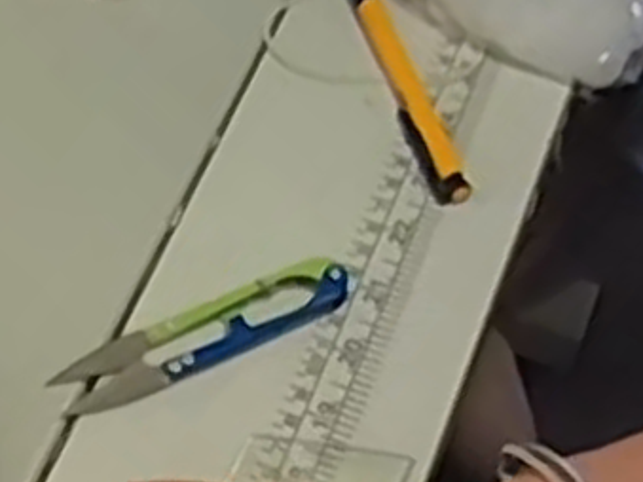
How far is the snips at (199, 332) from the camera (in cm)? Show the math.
Edges: (47, 388), (344, 267)
True size ≈ 10.8 cm
Apparent size = √((344 - 47)² + (388 - 267)²) = 321 px
Focal length ≈ 1340 px
Depth = focal length · true size / apparent size = 1340 · 10.8 / 321 = 45.1 cm
